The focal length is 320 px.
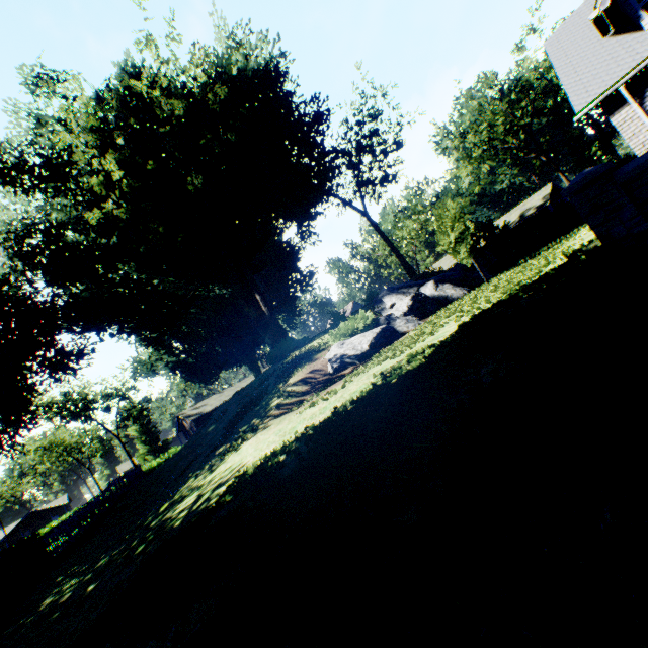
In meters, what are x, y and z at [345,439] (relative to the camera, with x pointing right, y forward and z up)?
(0.29, 4.38, -1.57)

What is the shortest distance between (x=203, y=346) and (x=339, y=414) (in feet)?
130

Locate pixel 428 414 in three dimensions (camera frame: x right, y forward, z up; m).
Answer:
(1.18, 3.65, -1.02)

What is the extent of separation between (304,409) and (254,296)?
26329mm

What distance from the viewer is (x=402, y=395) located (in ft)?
15.0

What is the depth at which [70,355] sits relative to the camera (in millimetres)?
28391

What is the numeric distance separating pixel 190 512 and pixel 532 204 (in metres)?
47.6

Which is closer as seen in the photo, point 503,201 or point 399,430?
point 399,430

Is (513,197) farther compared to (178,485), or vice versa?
(513,197)

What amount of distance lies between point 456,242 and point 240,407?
48.7 feet

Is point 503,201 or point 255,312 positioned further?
point 503,201

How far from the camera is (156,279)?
104 ft

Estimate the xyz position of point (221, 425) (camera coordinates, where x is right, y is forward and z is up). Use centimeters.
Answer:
(-594, 1873, -588)

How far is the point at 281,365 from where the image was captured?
68.5ft

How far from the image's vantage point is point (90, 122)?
22.3 meters

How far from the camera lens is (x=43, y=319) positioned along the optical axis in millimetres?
25734

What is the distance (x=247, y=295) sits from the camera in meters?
33.1

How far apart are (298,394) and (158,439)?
63903mm

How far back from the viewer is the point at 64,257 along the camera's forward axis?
2634 centimetres

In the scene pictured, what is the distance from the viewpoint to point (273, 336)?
32281mm

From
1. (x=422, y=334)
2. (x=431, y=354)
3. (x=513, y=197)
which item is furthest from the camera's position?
(x=513, y=197)

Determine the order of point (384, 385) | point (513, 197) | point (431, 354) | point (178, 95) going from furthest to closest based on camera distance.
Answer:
point (513, 197)
point (178, 95)
point (384, 385)
point (431, 354)

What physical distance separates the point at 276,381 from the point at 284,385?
100 inches
